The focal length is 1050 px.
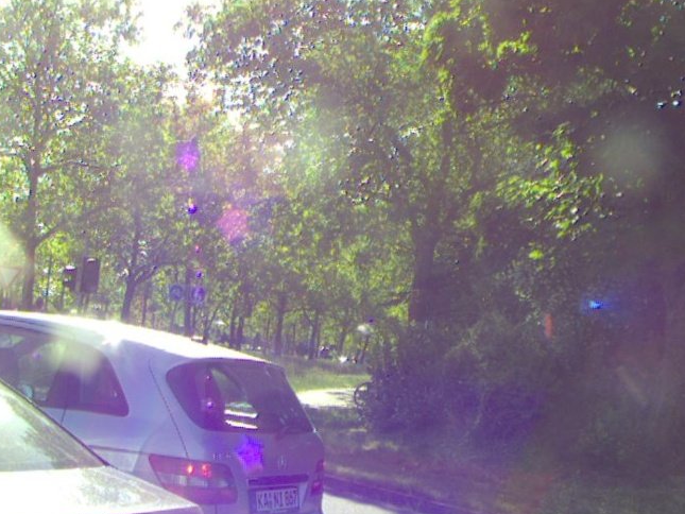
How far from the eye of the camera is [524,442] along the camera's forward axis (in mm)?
15699

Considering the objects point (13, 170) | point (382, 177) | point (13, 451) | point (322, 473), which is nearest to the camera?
point (13, 451)

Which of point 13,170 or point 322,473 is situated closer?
point 322,473

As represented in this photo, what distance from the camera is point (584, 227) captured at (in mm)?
14446

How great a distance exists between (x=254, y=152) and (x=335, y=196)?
13.0 feet

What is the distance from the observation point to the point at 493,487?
1385 cm

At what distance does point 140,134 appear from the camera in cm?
3276

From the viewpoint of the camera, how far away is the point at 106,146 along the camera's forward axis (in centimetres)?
3408

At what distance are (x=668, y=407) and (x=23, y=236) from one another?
25168 mm

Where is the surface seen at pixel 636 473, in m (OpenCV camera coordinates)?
(3.84, 2.78, 14.32)

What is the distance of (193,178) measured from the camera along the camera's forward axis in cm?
3220

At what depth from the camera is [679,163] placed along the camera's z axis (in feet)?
41.1

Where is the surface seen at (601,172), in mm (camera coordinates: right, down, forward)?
(2940, -911, 12796)

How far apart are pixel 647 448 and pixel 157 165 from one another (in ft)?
79.5

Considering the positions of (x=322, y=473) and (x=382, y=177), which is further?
(x=382, y=177)

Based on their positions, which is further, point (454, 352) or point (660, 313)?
point (454, 352)

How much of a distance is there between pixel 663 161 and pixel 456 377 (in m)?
5.93

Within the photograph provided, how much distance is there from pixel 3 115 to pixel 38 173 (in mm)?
3596

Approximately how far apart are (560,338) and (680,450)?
2.82 meters

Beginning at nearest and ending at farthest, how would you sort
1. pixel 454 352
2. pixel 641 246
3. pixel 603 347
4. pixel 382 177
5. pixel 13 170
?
pixel 641 246 < pixel 603 347 < pixel 454 352 < pixel 382 177 < pixel 13 170

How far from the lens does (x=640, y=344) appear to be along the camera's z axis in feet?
55.5

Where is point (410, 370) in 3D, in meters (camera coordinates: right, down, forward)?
(1.18, 1.96, 19.01)

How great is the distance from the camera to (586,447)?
583 inches
